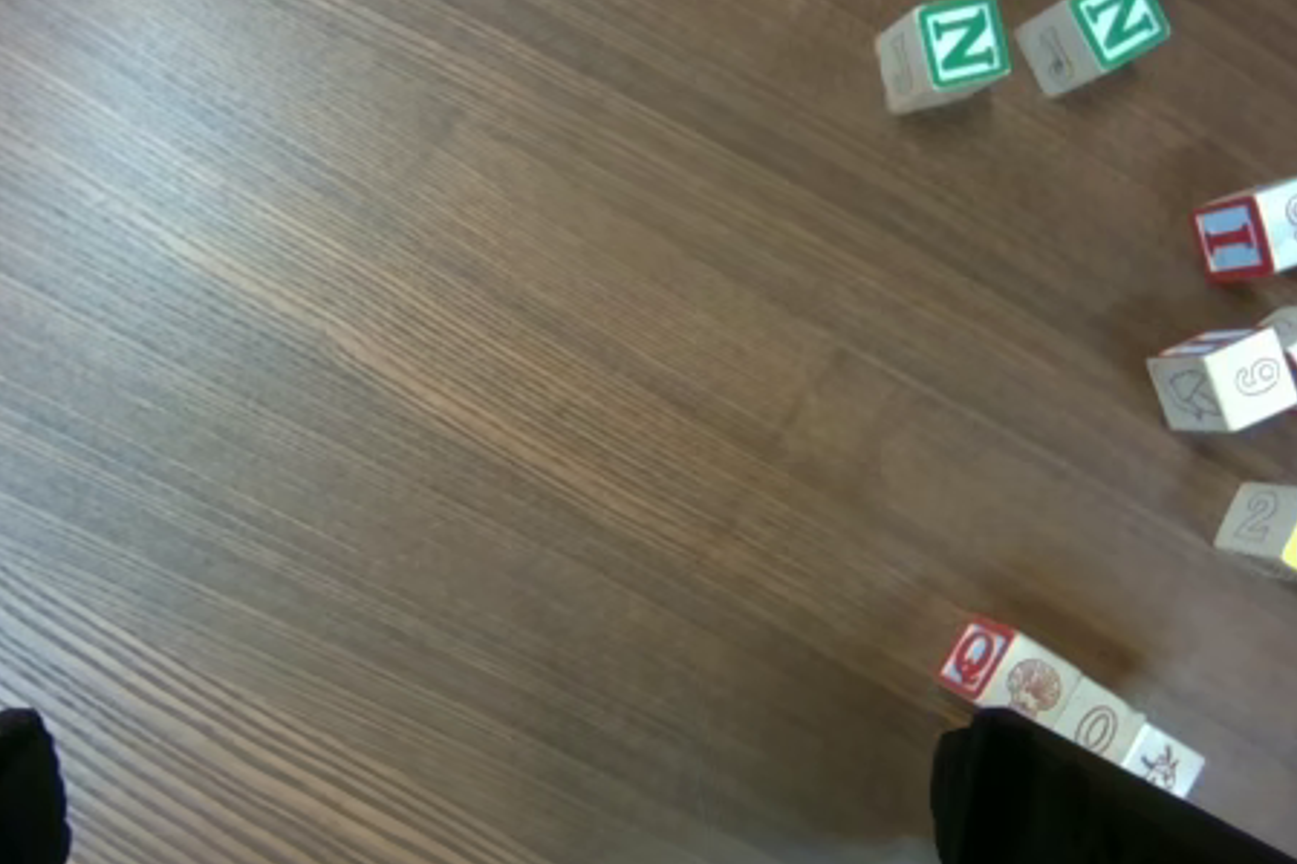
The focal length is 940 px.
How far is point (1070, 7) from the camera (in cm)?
32.5
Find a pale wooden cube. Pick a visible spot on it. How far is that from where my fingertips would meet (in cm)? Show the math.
Where the fingertips would meet: pixel (502, 761), depth ~ 9.5 cm
Pale wooden cube: pixel (1226, 388), depth ~ 33.3 cm
Ahead = object depth - fingertip depth = 33.3 - 9.5 = 23.8 cm
Right of the fingertips ~ 25.8 cm
Down from the fingertips ~ -4.8 cm
Straight-line distance = sqrt(ahead**2 + right**2 + down**2) = sqrt(23.8**2 + 25.8**2 + (-4.8)**2) = 35.4 cm
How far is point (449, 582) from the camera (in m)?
0.342
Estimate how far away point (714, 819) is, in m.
0.353
